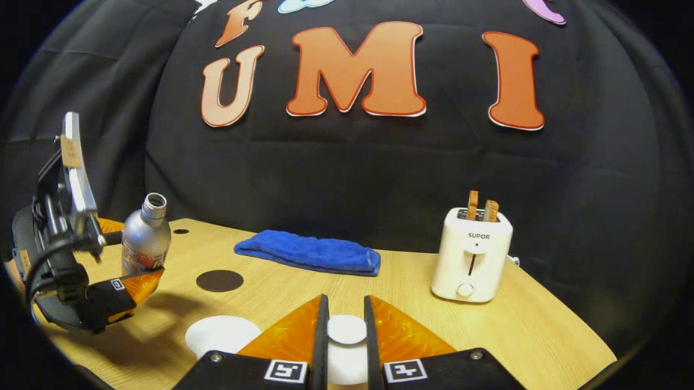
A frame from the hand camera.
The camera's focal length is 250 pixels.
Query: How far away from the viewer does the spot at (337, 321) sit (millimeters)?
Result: 118 mm or so.
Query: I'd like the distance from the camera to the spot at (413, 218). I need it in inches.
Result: I'd say 22 in.
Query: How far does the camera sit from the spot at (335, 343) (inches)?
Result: It's 4 in away.
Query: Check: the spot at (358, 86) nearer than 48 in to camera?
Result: Yes
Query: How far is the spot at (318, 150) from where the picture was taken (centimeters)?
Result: About 59 cm.
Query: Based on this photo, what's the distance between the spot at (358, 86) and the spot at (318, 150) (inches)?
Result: ~8 in
